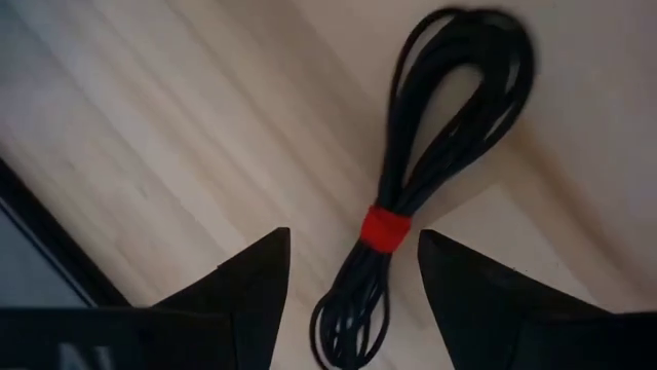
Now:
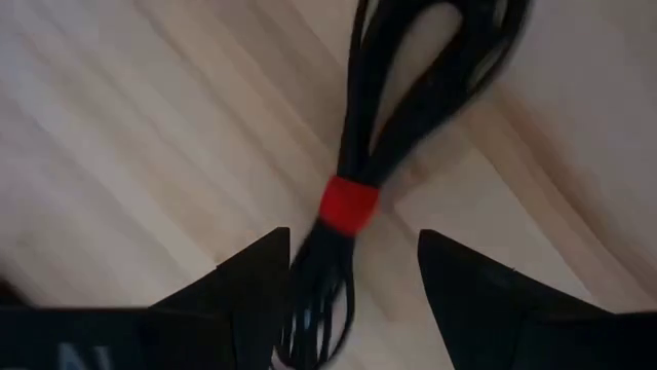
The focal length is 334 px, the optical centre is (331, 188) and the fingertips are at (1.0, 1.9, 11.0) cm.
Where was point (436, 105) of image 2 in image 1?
[462, 148]
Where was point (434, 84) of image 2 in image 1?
[458, 130]
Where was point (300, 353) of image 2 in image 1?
[342, 354]
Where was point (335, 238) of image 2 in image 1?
[373, 256]
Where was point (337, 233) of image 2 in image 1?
[374, 252]
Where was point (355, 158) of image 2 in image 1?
[391, 190]
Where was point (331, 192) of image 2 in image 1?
[369, 218]
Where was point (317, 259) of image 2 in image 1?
[361, 273]
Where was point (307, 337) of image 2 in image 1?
[348, 340]
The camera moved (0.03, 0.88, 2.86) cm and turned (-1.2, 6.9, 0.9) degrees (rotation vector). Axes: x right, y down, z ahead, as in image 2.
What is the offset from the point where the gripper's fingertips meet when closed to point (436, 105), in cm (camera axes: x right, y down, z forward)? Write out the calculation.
In image 1: (462, 148)
Lens distortion: small
Without the rotation = (462, 148) rotated by (1.2, -6.9, -0.9) degrees = (417, 141)
Shift in y = 141 - 105 = 36 px
Pixels from centre = 141 - 188 = -47 px
Depth = (focal length * move down - pixels from centre * move ahead) / shift = (334 * 0.88 - (-47) * 2.86) / 36 = (293.92 - (-134.42)) / 36 = 428.34 / 36 = 11.9 cm
Right of the camera = (x - centre x) * depth / focal length = (436 - 331) * 11.9 / 334 = 3.7 cm
Down from the camera = (y - centre y) * depth / focal length = (105 - 188) * 11.9 / 334 = -3.0 cm
Offset = (right, down, depth) - fingertips = (3.7, -3.0, 11.9) - (1.0, 1.9, 11.0) = (2.7, -4.9, 0.9) cm
If I closed now, would that point be between the fingertips? no
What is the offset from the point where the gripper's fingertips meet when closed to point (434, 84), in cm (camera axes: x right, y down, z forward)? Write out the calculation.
In image 1: (458, 130)
Lens distortion: small
Without the rotation = (458, 130) rotated by (1.2, -6.9, -0.9) degrees = (413, 123)
Shift in y = 123 - 84 = 39 px
Pixels from centre = 123 - 188 = -65 px
Depth = (focal length * move down - pixels from centre * move ahead) / shift = (334 * 0.88 - (-65) * 2.86) / 39 = (293.92 - (-185.9)) / 39 = 479.82 / 39 = 12.3 cm
Right of the camera = (x - centre x) * depth / focal length = (434 - 331) * 12.3 / 334 = 3.8 cm
Down from the camera = (y - centre y) * depth / focal length = (84 - 188) * 12.3 / 334 = -3.8 cm
Offset = (right, down, depth) - fingertips = (3.8, -3.8, 12.3) - (1.0, 1.9, 11.0) = (2.8, -5.7, 1.3) cm
If I closed now, would that point be between the fingertips? no
